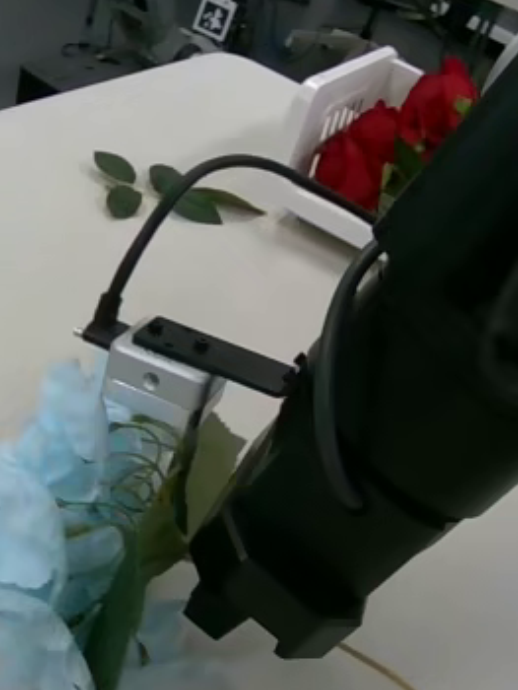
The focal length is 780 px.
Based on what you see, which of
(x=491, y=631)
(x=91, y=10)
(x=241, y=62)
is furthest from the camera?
(x=91, y=10)

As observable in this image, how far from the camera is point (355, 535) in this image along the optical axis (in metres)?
0.261

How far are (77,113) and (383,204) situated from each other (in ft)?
1.017

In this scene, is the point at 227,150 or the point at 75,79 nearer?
the point at 227,150

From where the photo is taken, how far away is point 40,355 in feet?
1.540

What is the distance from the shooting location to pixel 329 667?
0.366 m

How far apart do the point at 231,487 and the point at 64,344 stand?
0.754ft

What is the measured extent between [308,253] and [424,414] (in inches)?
18.20

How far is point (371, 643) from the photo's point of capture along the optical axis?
1.261ft

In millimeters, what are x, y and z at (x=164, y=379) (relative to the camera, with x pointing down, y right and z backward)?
(13, -35, -287)

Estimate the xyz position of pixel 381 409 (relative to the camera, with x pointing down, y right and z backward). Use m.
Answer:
(0.020, 0.037, -0.239)

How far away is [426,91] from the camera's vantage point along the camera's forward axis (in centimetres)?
76.3

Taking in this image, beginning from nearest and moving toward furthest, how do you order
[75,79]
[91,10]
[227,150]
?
[227,150], [75,79], [91,10]

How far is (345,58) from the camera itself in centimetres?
377.4

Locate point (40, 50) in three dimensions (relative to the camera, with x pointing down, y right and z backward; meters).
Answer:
(-1.142, -0.847, -2.972)

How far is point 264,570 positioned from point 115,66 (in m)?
2.435

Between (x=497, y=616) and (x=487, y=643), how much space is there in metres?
0.022

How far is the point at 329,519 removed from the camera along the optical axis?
260 millimetres

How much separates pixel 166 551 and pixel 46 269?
11.06 inches

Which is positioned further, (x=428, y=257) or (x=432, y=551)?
(x=432, y=551)

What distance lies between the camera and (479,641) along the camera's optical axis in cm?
40.8

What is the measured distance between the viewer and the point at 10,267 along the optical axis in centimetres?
52.8
